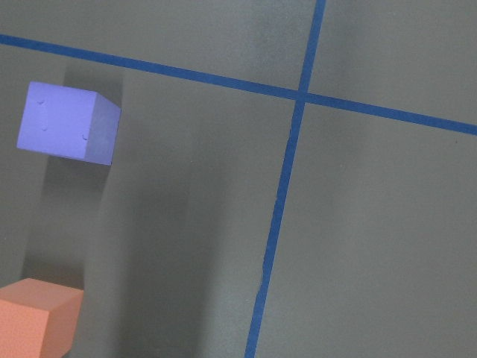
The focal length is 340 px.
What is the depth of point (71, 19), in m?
0.365
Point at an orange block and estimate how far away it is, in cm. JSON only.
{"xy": [36, 312], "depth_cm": 28.7}
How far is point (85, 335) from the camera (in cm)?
34.9
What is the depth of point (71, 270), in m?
0.353
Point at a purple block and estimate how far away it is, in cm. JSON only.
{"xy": [68, 122], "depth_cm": 29.9}
